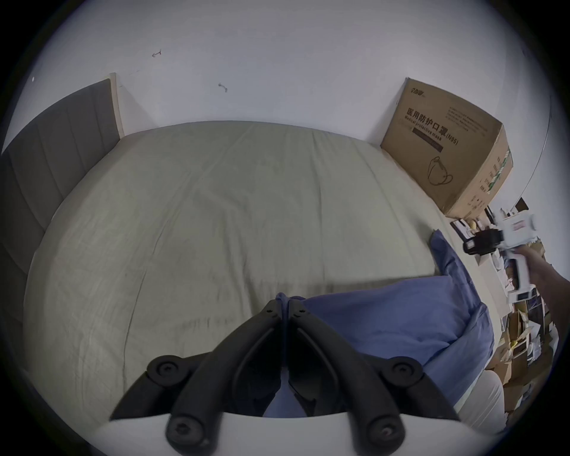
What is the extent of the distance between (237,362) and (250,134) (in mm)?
663

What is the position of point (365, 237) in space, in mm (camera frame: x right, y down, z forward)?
(160, 17, 311)

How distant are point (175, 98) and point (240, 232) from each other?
79.2cm

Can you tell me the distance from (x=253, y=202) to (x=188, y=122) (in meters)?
0.691

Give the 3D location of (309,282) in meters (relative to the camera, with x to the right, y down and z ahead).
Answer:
(0.035, 0.077, 0.232)

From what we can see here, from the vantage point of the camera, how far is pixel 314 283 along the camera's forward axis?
0.232m

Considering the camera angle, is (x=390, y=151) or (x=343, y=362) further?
(x=390, y=151)

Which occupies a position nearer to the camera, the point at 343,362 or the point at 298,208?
the point at 343,362

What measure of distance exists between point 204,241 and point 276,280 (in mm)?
126

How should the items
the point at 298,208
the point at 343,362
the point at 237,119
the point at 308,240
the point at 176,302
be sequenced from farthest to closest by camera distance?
the point at 237,119, the point at 298,208, the point at 308,240, the point at 176,302, the point at 343,362

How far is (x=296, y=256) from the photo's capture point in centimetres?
25.7

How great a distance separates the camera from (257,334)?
69 millimetres

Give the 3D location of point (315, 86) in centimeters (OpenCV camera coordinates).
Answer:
(14.3, -66.8, 60.0)

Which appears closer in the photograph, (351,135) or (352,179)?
(352,179)

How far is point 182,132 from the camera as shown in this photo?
0.528 meters

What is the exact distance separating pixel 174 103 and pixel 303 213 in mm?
817

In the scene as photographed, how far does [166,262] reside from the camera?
208mm

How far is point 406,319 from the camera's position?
201 millimetres

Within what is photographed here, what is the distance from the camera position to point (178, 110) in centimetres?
56.7

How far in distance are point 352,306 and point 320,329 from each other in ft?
0.491

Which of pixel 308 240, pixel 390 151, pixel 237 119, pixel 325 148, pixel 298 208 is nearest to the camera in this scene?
pixel 308 240

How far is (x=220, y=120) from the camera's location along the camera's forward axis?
25.64 inches

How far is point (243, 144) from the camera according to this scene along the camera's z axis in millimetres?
489
